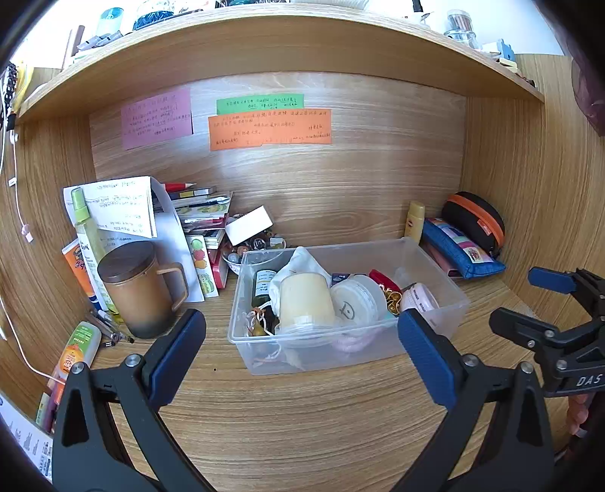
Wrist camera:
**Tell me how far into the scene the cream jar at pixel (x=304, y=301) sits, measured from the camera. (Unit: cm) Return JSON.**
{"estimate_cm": 22.0}

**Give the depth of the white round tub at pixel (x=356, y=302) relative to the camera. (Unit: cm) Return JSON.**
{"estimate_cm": 22.8}

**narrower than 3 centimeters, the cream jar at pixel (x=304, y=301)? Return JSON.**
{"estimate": false}

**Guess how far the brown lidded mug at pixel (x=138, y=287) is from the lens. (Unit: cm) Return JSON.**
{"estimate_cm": 22.6}

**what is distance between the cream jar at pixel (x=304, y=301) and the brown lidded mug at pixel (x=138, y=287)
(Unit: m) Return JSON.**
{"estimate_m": 0.200}

